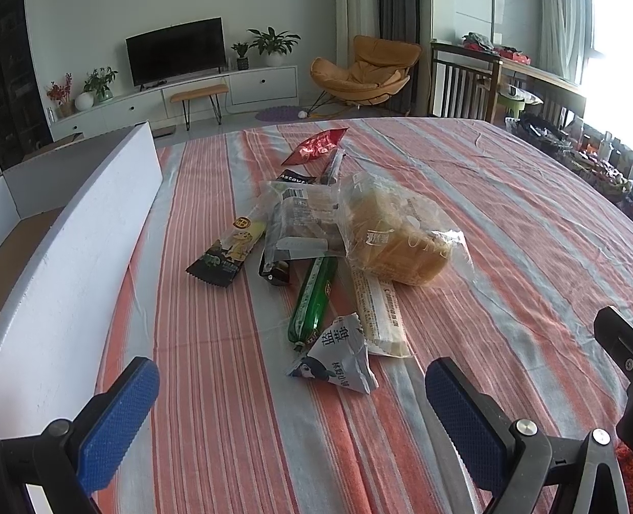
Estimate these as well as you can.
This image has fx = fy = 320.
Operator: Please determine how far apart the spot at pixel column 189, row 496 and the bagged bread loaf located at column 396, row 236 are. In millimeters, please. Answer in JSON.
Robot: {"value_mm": 233}
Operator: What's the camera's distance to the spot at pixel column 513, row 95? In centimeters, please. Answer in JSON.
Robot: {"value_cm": 151.6}
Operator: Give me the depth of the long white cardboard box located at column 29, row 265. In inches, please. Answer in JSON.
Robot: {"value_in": 5.9}
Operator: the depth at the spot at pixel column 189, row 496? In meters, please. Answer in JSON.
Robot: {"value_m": 0.143}
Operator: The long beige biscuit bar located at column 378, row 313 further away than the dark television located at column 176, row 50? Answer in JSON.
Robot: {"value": false}
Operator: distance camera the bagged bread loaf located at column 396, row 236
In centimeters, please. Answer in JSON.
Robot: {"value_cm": 23.2}
